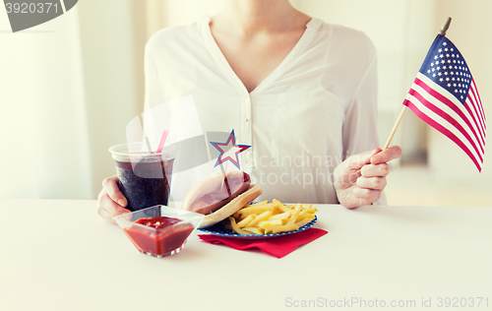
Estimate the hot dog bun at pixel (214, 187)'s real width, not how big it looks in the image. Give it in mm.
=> Probably around 68 mm.
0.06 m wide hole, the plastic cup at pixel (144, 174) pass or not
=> No
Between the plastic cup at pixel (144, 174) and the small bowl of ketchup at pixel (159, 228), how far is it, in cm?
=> About 11.4 cm.
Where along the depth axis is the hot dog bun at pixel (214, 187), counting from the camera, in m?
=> Roughly 0.750 m from the viewpoint.
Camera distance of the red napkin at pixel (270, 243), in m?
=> Roughly 0.694 m from the viewpoint.
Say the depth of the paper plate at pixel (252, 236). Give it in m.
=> Around 0.690 m.
